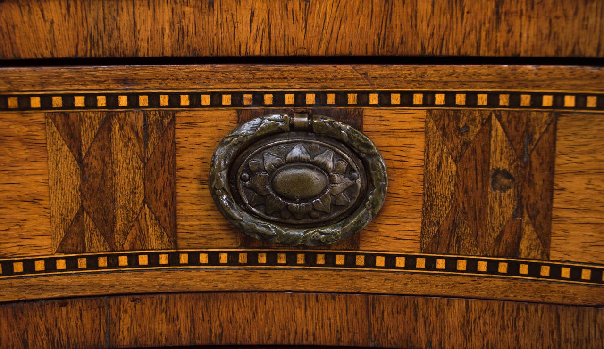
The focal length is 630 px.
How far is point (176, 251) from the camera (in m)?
0.282
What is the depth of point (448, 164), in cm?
27.1
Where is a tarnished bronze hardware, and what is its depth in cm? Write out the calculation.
Pixel: (298, 178)
Endpoints: (210, 174), (386, 184)
Size in pixels = √((386 - 210)² + (184 - 174)²) = 176 px
Actual size ≈ 7.5 cm
Distance = focal length × actual size / size in pixels = 630 × 7.5 / 176 = 26.8 cm
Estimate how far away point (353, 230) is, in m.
0.271
